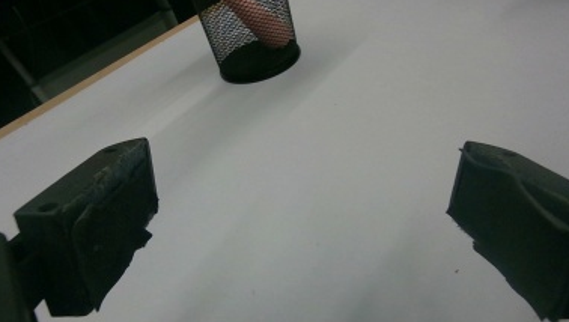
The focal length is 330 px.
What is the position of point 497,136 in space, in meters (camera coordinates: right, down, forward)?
(0.119, -0.014, 0.184)

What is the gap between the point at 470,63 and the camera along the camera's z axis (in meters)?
0.242

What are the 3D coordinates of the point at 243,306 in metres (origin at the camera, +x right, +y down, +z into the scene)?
(-0.018, 0.065, 0.143)

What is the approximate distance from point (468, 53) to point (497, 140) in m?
0.105

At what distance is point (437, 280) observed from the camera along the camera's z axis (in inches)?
5.22

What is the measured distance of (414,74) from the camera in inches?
9.84

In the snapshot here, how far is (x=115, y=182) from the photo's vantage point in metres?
0.076

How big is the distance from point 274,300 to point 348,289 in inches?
1.28

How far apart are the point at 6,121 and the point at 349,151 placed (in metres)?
1.693

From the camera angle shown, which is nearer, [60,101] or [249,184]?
[249,184]

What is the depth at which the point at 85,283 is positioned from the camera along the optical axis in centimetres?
6.5

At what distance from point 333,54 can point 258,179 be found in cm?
16.4

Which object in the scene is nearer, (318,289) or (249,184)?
(318,289)

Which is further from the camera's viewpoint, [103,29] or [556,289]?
[103,29]

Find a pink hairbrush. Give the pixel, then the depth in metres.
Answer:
[256, 15], 0.270 metres

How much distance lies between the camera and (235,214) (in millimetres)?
186

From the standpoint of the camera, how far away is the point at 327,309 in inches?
5.28

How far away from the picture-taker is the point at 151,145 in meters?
0.265
